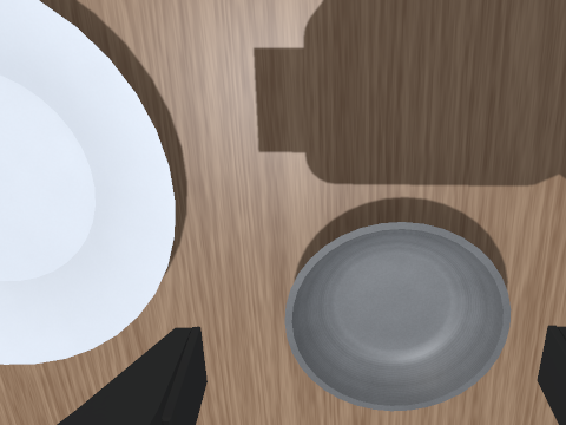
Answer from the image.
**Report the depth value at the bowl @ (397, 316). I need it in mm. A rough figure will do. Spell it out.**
Two hundred forty-six millimetres

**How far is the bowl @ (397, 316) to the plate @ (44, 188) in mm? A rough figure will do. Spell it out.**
One hundred fifty-eight millimetres

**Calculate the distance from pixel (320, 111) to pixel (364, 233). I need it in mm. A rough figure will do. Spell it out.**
Fifty millimetres

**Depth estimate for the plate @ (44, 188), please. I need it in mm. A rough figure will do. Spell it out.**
Two hundred thirty-seven millimetres

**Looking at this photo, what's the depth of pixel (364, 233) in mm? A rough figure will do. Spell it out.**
Two hundred fifteen millimetres

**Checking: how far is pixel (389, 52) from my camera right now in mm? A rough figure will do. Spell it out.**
Two hundred five millimetres

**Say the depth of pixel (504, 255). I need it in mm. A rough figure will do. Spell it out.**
Two hundred thirty-three millimetres

